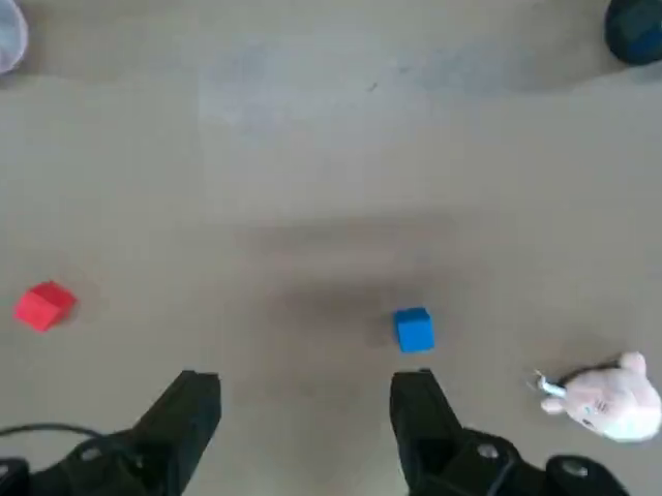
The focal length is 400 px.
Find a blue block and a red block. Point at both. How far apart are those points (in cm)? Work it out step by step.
Blue block: at (415, 331), depth ≈ 42.1 cm
Red block: at (47, 304), depth ≈ 41.0 cm
Difference across the image ≈ 38.3 cm
Depth difference = 42.1 − 41.0 = 1.1 cm
Distance = √(difference across the image² + depth difference²) = √(38.3² + 1.1²) = 38.3 cm
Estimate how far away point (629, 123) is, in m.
0.408
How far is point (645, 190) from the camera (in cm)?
42.5
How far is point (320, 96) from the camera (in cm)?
39.7
